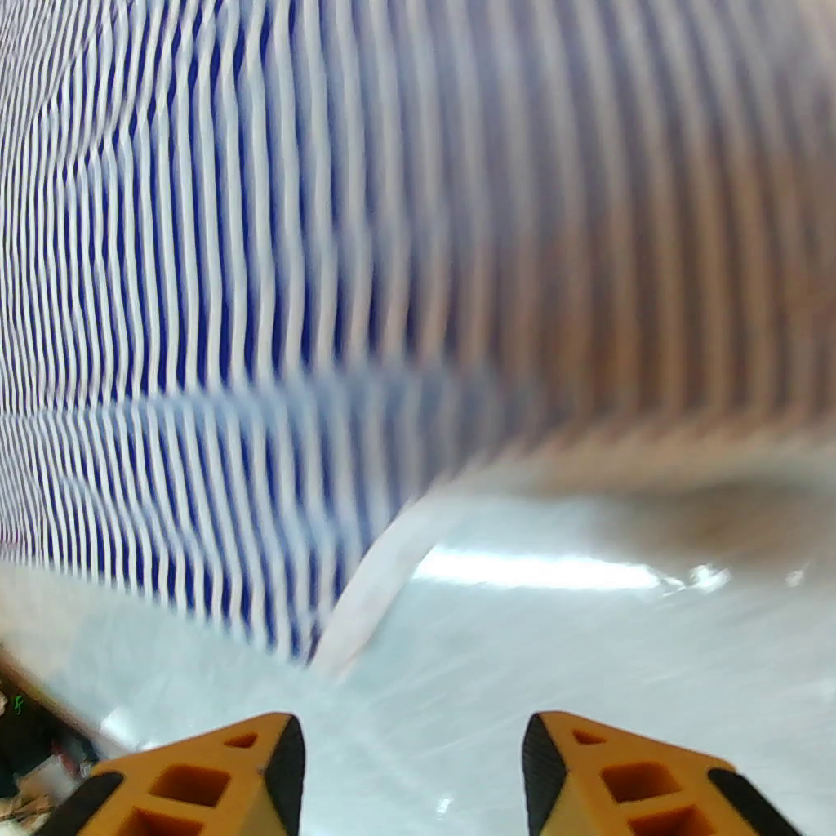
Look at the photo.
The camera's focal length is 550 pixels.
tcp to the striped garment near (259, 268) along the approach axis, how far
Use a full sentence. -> The approach-axis offset between the TCP and the striped garment near (259, 268) is 3.4 inches.
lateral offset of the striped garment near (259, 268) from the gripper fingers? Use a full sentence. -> The side-to-side move that centers the gripper on the striped garment near (259, 268) is 1.5 inches to the left.
